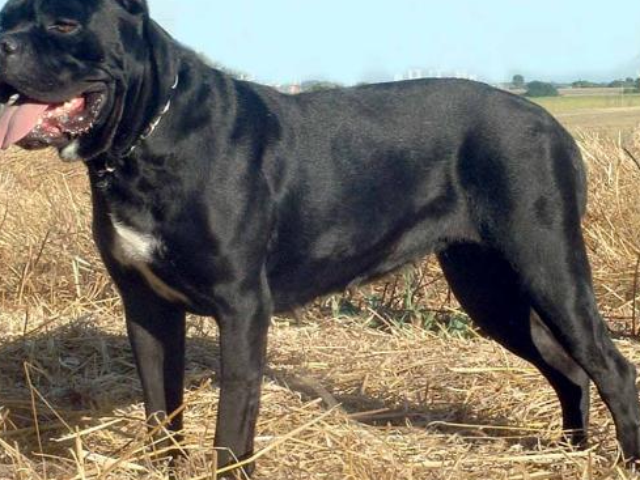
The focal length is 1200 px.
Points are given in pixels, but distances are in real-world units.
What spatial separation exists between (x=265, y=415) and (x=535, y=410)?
3.28ft

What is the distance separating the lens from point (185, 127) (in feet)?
11.5

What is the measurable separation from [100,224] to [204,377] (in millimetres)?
1351

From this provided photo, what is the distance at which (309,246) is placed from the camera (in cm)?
386

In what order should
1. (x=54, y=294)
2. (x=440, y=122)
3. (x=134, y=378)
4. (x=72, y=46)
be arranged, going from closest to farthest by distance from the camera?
1. (x=72, y=46)
2. (x=440, y=122)
3. (x=134, y=378)
4. (x=54, y=294)

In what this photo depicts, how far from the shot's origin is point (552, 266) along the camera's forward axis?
156 inches

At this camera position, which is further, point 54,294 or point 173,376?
point 54,294

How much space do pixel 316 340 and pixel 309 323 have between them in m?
0.37

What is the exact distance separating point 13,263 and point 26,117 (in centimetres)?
311

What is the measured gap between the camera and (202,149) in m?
3.52

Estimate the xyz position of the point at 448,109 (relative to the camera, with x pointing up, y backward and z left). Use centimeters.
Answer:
(44, -402, -43)

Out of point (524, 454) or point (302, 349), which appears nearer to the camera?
point (524, 454)

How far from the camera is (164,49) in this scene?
3.56 m

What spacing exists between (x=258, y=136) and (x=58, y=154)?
60 cm

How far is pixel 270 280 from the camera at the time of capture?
12.4 ft

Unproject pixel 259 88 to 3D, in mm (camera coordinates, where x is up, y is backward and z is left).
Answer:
(496, -3903, 197)

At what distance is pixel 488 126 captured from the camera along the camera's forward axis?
157 inches

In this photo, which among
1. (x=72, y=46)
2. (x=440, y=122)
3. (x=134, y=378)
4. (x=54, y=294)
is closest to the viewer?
(x=72, y=46)

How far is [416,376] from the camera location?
4.92 meters

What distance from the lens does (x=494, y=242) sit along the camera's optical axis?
403cm

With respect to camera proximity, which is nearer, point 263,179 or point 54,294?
point 263,179

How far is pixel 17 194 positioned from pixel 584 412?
5346 millimetres

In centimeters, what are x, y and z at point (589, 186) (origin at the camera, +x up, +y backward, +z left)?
(32, -701, -159)
